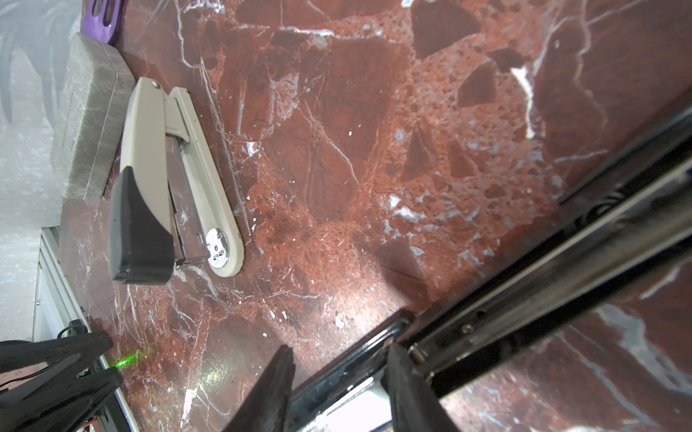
1. camera frame (x right, y down, z forward): where is the stapler relative to the fingertip point, in mm?
(-130, -123, 89)
